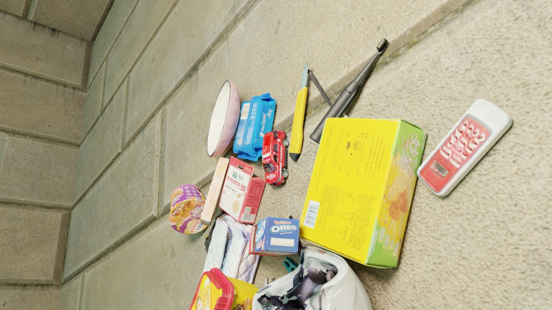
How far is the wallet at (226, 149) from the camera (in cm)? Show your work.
Endpoints: (235, 131), (212, 158)
Physical size ≈ 9.5 cm
Size in the image = √((235 - 212)² + (158 - 131)²) = 35 px
Focal length ≈ 400 px
Distance = focal length · physical size / size in the image = 400 · 9.5 / 35 = 108.6 cm
